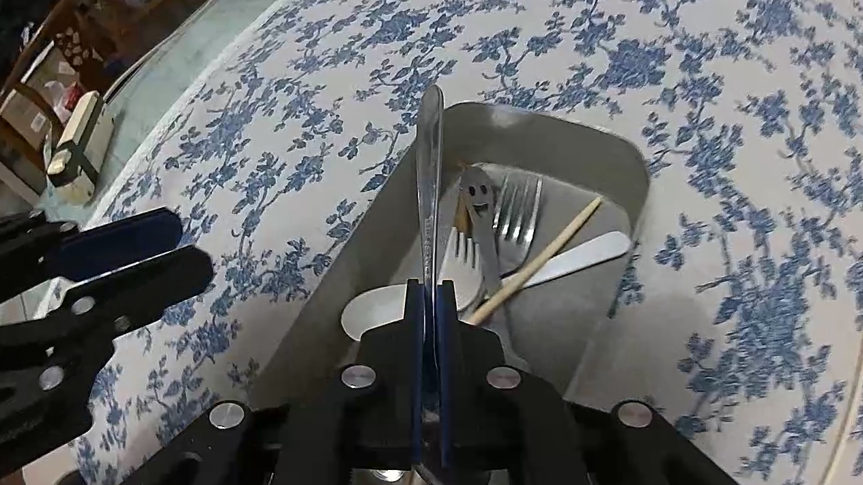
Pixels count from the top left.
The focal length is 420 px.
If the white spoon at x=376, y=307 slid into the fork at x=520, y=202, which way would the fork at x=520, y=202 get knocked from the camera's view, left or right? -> right
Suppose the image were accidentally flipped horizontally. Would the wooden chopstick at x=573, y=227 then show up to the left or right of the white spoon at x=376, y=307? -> left
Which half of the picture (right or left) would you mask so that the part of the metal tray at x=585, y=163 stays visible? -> left
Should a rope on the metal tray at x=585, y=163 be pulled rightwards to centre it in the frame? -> no
